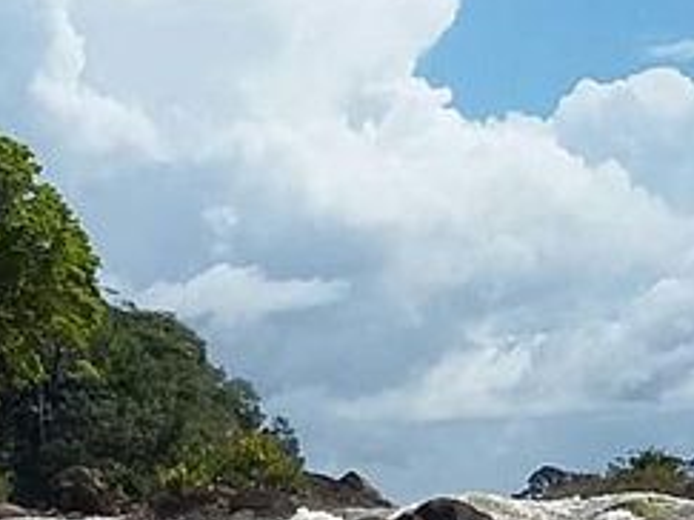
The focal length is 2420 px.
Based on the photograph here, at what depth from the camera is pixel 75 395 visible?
6044 cm

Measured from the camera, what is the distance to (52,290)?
36.6 m

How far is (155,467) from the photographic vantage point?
5672 centimetres

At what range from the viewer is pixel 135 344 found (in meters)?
64.0

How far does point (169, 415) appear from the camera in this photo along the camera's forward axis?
6018 centimetres

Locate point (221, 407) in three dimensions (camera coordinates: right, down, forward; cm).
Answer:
(-332, 390, 6407)

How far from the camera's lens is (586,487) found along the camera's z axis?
42.1 metres

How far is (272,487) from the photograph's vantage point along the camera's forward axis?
46.9m

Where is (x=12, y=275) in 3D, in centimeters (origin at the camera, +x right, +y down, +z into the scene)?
(-496, 23, 3575)

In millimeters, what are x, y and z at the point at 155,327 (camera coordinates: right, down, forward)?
(-5397, 1895, 68216)

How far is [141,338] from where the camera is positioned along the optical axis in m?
65.6

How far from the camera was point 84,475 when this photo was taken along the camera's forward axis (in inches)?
2046
